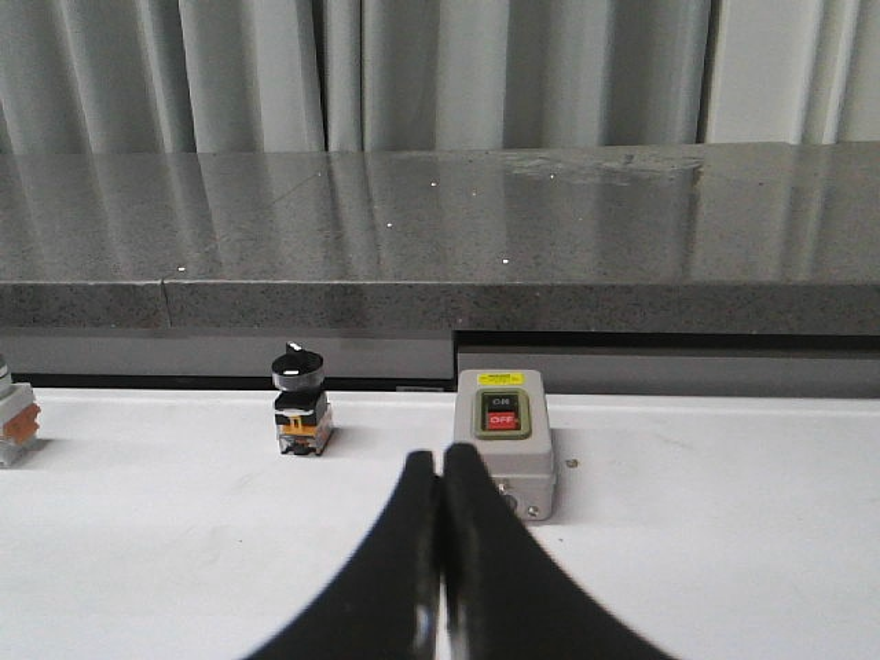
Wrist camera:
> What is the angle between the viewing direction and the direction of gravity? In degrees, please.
about 66°
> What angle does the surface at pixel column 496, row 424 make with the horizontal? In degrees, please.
about 2°
